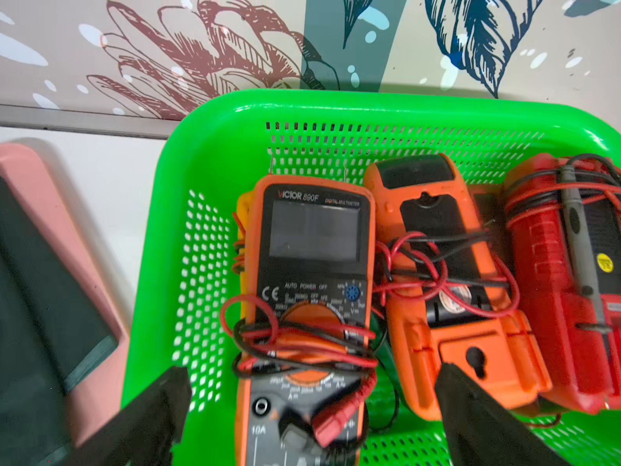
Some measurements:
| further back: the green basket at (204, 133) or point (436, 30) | Point (436, 30). |
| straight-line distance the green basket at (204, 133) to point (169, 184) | 4.2cm. |
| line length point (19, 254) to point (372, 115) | 30.6cm. |
